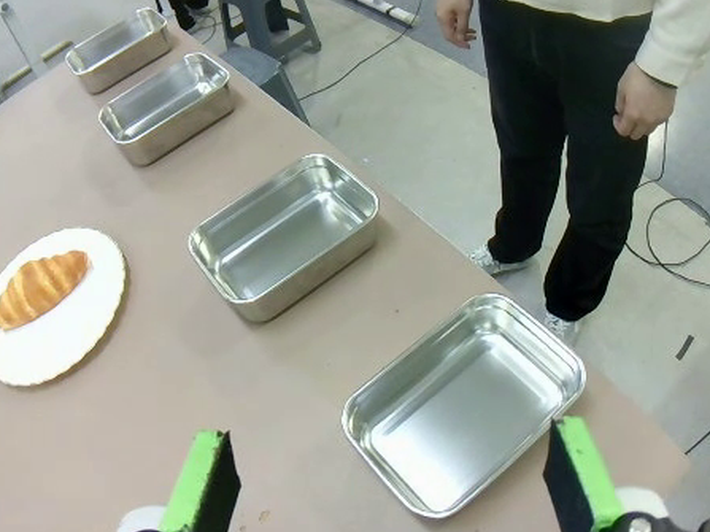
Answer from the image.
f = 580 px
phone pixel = No phone visible
the surface at 0,424 depth value = 55.2 cm
the bread camera depth = 61.9 cm
